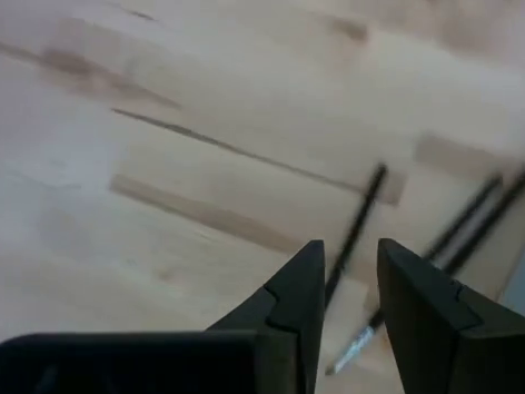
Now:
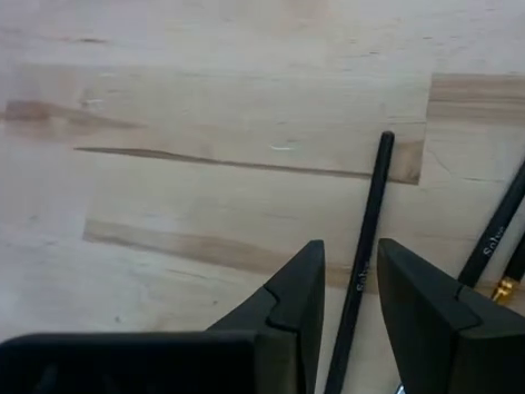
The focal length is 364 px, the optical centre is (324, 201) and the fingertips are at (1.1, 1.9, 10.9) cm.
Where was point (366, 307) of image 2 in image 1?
[343, 287]
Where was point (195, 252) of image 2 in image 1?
[209, 219]
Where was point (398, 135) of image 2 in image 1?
[389, 167]
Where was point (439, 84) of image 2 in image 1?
[427, 138]
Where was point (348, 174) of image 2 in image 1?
[345, 186]
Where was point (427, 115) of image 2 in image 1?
[414, 158]
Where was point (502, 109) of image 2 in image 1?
[463, 167]
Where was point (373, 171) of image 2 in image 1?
[363, 188]
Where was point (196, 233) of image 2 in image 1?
[212, 204]
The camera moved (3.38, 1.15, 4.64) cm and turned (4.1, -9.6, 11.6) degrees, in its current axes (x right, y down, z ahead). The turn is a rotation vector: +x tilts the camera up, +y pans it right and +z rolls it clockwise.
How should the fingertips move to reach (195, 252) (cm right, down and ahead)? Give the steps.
Same point in image 1: (209, 219)
Lens distortion: small
With the camera's turn undone = (209, 219) rotated by (-4.1, 9.6, -11.6) degrees = (281, 260)
Disparity in x = 281 - 195 = 86 px
Pixels from centre = 281 - 324 = -43 px
Depth = (focal length · move right - pixels from centre · move ahead) / disparity = (364 · 3.38 - (-43) · 4.64) / 86 = (1230.32 - (-199.52)) / 86 = 1429.84 / 86 = 16.6 cm
Right of the camera = (x - centre x) · depth / focal length = (195 - 324) · 16.6 / 364 = -5.9 cm
Down from the camera = (y - centre y) · depth / focal length = (252 - 201) · 16.6 / 364 = 2.3 cm
From the fingertips = (right, down, depth) - fingertips = (-5.9, 2.3, 16.6) - (1.1, 1.9, 10.9) = (-7.0, 0.4, 5.7) cm
If I closed now, would that point be between the fingertips? no
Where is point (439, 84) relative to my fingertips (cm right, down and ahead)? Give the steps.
Same point in image 1: (427, 138)
Lens distortion: small
With the camera's turn undone = (427, 138) rotated by (-4.1, 9.6, -11.6) degrees = (481, 135)
Disparity in y = 135 - 84 = 51 px
Pixels from centre = 135 - 201 = -66 px
Depth = (focal length · move down - pixels from centre · move ahead) / disparity = (364 · 1.15 - (-66) · 4.64) / 51 = (418.6 - (-306.24)) / 51 = 724.84 / 51 = 14.2 cm
Right of the camera = (x - centre x) · depth / focal length = (439 - 324) · 14.2 / 364 = 4.5 cm
Down from the camera = (y - centre y) · depth / focal length = (84 - 201) · 14.2 / 364 = -4.6 cm
From the fingertips = (right, down, depth) - fingertips = (4.5, -4.6, 14.2) - (1.1, 1.9, 10.9) = (3.4, -6.5, 3.3) cm
If I closed now, would that point be between the fingertips? no
